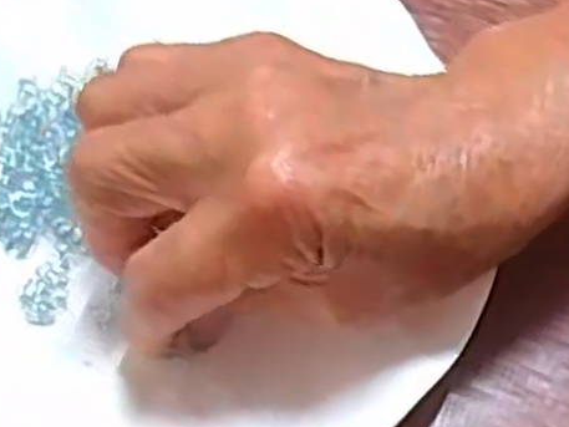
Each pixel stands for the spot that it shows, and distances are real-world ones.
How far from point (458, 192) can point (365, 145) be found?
0.03 meters

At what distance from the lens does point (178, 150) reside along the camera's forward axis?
0.731 feet

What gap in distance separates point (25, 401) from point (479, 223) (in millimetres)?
131

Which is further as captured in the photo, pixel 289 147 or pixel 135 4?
pixel 135 4

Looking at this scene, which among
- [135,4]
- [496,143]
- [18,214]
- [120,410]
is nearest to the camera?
[496,143]

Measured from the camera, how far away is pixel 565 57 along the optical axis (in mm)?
241

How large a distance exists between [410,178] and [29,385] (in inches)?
4.79

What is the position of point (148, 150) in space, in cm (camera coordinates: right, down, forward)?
(-3.2, -1.5, 22.5)

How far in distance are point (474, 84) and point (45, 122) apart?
0.14m

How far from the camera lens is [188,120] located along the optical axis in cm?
22.3

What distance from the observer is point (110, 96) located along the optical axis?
0.797 ft

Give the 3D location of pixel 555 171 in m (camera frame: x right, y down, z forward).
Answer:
(0.065, -0.010, 0.229)

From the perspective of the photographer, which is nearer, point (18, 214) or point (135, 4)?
point (18, 214)

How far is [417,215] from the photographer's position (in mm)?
216

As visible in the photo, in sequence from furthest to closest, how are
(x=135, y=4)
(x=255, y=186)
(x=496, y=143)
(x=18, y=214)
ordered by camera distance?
(x=135, y=4)
(x=18, y=214)
(x=496, y=143)
(x=255, y=186)

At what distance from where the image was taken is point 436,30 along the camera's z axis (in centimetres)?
34.2

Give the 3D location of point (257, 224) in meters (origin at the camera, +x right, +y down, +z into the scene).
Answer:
(-0.006, 0.003, 0.206)

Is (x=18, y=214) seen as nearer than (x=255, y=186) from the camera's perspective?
No

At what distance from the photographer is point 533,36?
24.6cm

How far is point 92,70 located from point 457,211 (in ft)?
0.48

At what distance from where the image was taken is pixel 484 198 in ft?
0.73

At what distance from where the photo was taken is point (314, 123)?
0.701 ft
